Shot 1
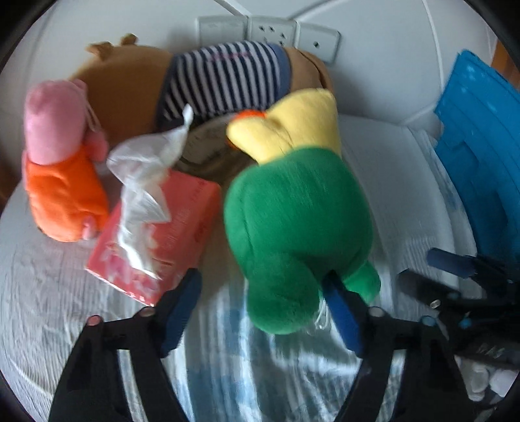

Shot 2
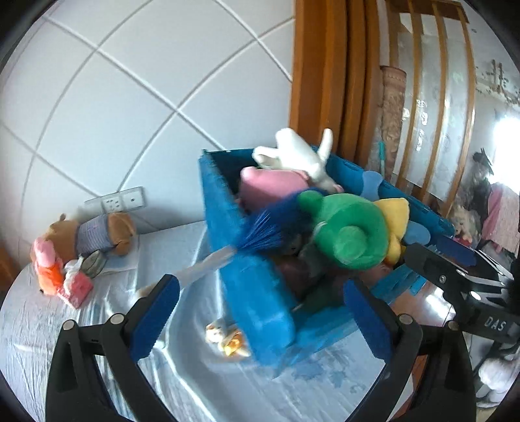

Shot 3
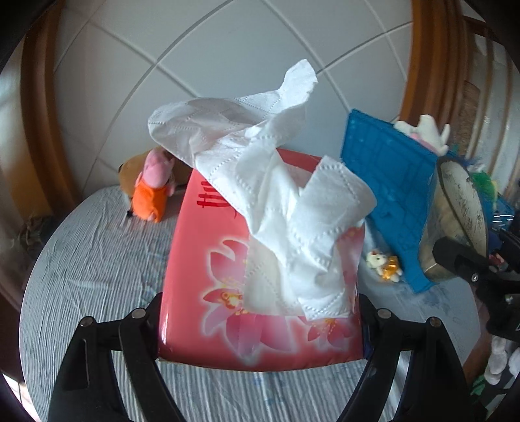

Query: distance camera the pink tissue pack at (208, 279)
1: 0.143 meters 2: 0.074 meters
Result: 2
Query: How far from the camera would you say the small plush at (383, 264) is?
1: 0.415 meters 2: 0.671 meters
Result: 1
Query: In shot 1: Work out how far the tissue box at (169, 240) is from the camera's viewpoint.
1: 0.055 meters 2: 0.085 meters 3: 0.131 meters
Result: 3
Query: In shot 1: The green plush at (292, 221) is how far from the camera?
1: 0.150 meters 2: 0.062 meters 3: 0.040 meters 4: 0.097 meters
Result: 4
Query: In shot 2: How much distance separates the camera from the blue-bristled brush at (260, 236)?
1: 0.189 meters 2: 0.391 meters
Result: 1
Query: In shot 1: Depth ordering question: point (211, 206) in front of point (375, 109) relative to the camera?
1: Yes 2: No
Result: 1
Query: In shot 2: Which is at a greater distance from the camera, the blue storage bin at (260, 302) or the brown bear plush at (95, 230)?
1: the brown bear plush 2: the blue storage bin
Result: 1
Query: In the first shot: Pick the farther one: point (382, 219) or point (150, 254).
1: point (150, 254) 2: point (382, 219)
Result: 2
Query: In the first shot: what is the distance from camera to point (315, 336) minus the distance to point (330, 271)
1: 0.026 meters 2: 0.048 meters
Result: 2
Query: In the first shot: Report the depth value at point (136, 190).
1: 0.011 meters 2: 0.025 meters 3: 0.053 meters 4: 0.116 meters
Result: 4
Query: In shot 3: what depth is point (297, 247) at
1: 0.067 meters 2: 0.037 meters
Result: 1
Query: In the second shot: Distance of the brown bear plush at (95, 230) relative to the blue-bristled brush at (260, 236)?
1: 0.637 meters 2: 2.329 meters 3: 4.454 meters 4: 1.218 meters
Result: 1
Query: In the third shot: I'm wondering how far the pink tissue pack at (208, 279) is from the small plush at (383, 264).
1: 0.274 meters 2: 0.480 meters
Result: 2
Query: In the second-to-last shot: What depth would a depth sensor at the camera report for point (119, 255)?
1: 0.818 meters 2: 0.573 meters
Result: 2
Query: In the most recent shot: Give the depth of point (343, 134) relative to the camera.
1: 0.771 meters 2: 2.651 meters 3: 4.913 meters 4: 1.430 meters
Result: 1
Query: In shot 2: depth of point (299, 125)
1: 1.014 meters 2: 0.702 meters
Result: 2
